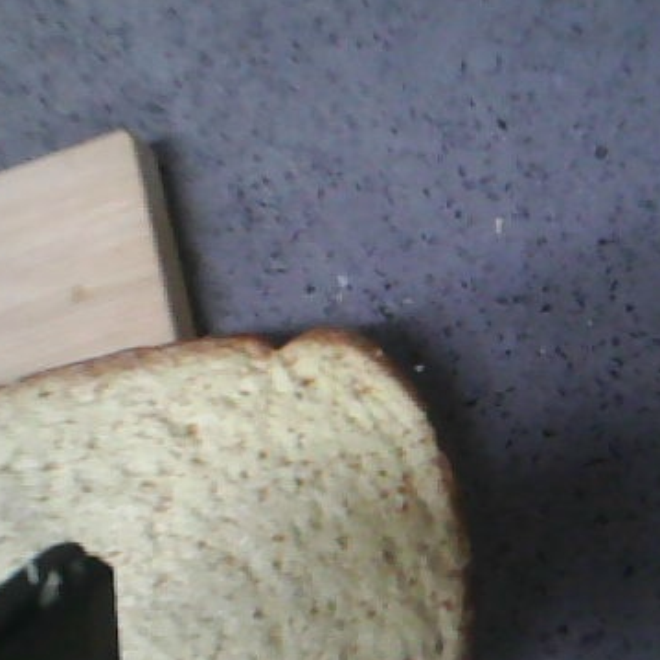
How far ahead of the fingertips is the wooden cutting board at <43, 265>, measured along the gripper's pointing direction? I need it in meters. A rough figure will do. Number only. 0.13
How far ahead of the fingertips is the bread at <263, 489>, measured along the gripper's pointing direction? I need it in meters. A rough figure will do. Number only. 0.08
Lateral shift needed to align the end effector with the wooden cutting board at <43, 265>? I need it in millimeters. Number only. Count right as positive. -94
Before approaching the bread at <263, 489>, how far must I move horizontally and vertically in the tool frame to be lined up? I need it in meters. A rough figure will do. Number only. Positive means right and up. [-0.03, -0.03]
